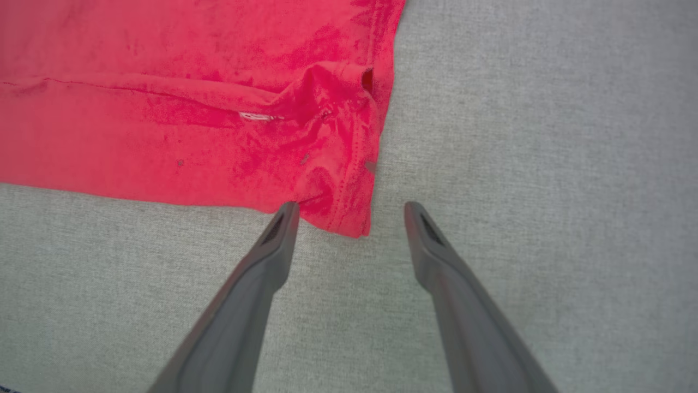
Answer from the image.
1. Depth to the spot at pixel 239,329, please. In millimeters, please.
62
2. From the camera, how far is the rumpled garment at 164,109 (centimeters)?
16.1
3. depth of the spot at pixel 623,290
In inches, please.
5.8
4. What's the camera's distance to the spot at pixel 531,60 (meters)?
0.164
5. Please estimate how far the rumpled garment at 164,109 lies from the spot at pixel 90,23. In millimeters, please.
100
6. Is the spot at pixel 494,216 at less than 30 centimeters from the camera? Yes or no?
Yes
